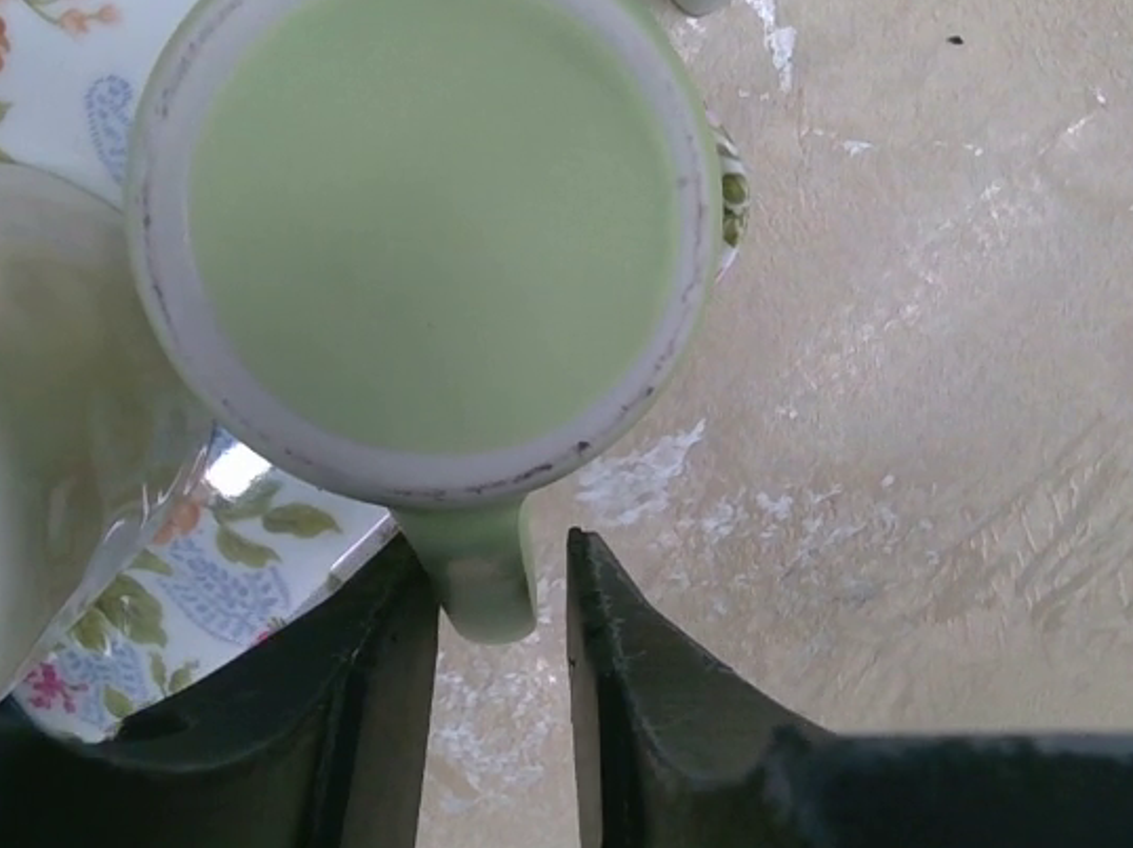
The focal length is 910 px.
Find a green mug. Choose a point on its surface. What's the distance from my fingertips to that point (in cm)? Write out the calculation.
Where the fingertips would meet: pixel (502, 544), depth ≈ 14.8 cm
Green mug: pixel (434, 198), depth ≈ 8.4 cm
Forward = object depth - fingertip depth = 8.4 - 14.8 = -6.4 cm
Right of the fingertips ≈ -0.3 cm
Down from the fingertips ≈ -4.3 cm
Distance = √(forward² + right² + down²) = √((-6.4)² + (-0.3)² + (-4.3)²) = 7.7 cm
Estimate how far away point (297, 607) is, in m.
0.206
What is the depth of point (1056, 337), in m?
0.212
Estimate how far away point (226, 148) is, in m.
0.084
